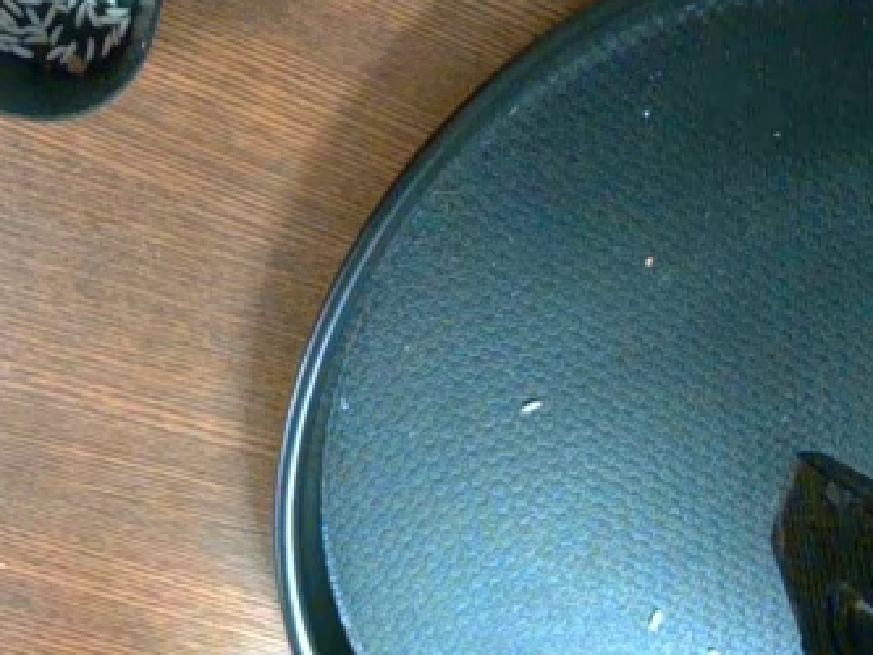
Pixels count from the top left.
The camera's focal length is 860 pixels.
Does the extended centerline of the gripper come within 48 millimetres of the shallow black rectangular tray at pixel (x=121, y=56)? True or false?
False.
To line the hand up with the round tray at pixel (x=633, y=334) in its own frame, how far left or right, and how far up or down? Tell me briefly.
The gripper should go 87 millimetres right and 91 millimetres down.
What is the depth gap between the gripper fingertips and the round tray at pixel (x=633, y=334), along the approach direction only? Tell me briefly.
Around 164 millimetres to go.
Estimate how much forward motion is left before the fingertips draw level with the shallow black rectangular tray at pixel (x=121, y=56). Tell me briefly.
Approx. 159 millimetres.
